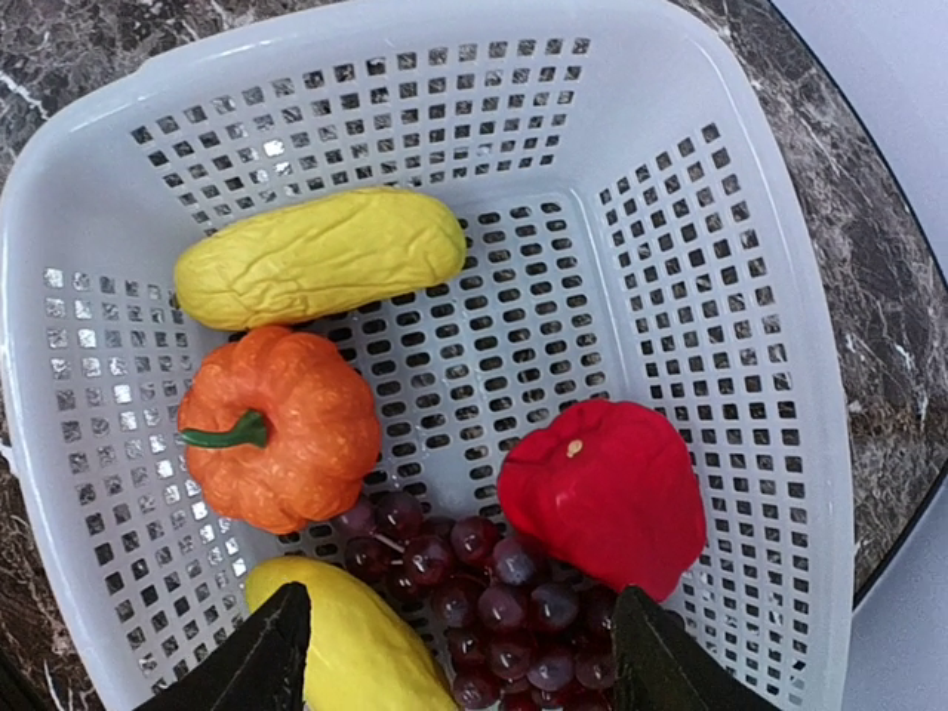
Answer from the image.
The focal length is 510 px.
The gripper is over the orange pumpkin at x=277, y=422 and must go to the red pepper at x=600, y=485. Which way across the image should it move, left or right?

right

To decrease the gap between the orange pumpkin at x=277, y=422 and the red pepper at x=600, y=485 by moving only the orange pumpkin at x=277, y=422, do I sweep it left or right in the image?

right

